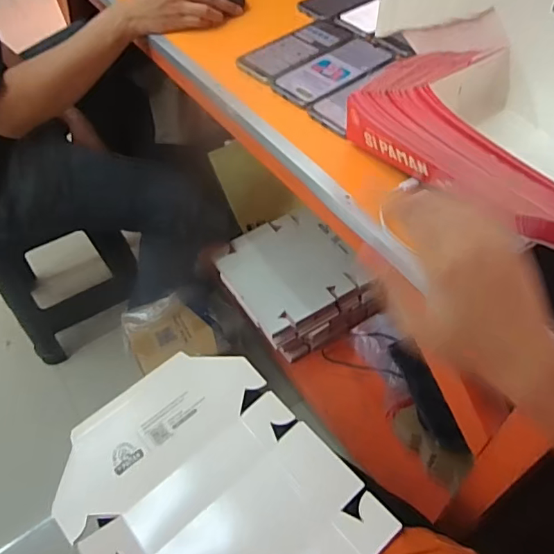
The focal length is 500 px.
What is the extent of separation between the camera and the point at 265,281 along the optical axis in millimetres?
1143

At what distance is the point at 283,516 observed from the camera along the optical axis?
0.590 metres

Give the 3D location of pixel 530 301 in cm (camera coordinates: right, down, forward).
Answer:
(14.5, 1.4, 28.4)

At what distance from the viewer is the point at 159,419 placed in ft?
2.124

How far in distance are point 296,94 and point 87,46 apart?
14.58 inches

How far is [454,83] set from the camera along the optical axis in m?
0.481

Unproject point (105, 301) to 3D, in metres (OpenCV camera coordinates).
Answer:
(-0.492, 0.071, 1.432)

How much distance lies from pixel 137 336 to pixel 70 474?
54.4 centimetres

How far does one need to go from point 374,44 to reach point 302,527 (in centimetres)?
65.2

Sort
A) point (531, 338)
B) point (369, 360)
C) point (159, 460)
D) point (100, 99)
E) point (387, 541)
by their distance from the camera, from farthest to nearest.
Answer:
point (100, 99) → point (369, 360) → point (159, 460) → point (387, 541) → point (531, 338)

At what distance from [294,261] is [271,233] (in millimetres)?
123

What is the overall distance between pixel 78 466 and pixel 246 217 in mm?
817

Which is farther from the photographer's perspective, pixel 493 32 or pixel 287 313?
pixel 287 313

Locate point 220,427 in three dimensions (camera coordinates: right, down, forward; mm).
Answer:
(-73, 194, 646)

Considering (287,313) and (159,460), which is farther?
(287,313)

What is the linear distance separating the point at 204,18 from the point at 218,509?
27.83 inches

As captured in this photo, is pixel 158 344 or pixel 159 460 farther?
pixel 158 344

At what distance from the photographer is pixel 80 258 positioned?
158.9 centimetres

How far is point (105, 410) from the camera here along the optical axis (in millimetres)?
650

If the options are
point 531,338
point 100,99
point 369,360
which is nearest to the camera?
point 531,338

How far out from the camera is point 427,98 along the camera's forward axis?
44.8 cm

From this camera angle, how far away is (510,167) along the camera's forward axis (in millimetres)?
394

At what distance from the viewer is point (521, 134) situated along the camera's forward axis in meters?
0.506
